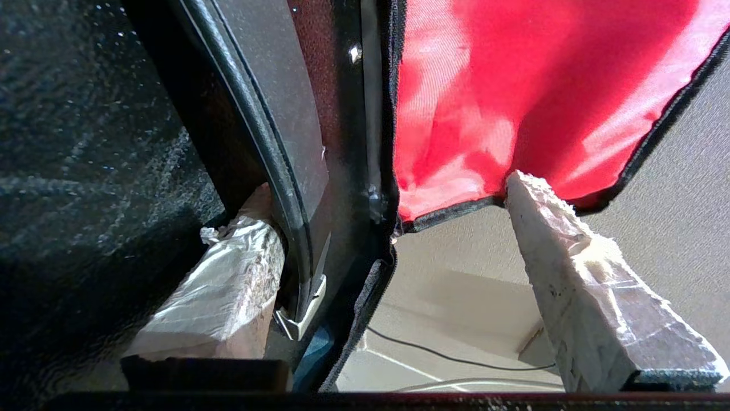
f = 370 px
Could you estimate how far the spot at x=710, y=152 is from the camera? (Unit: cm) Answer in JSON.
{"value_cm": 23.6}

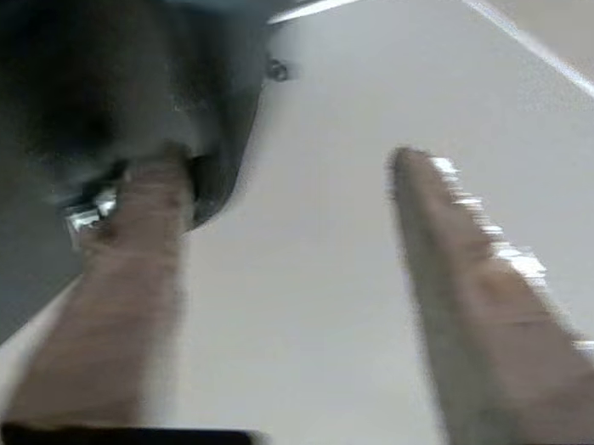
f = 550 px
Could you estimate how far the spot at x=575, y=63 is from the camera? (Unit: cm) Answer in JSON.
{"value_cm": 45.9}

